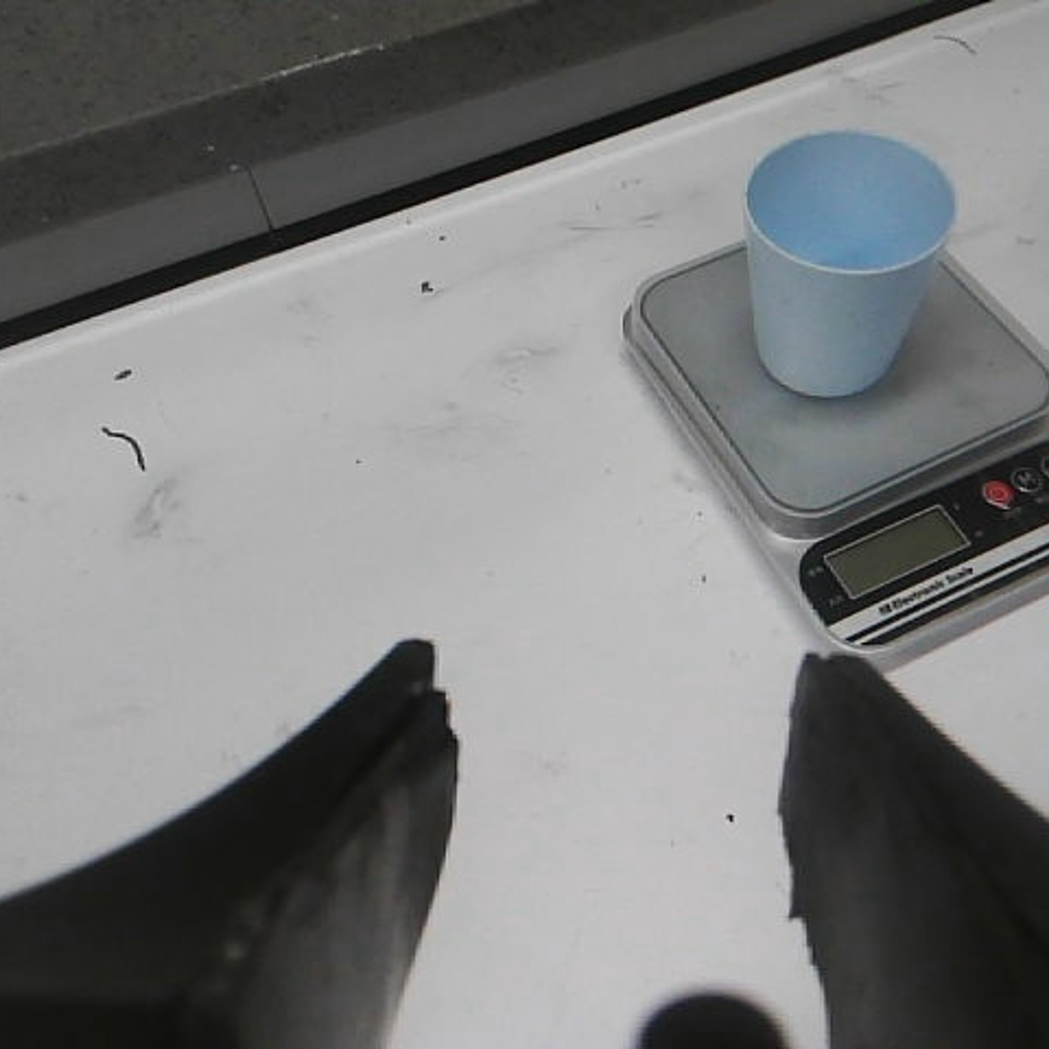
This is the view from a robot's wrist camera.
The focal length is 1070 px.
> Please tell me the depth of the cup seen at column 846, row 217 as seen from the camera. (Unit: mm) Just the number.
425
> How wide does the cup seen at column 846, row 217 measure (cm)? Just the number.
7
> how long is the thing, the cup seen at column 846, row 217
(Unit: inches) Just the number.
4
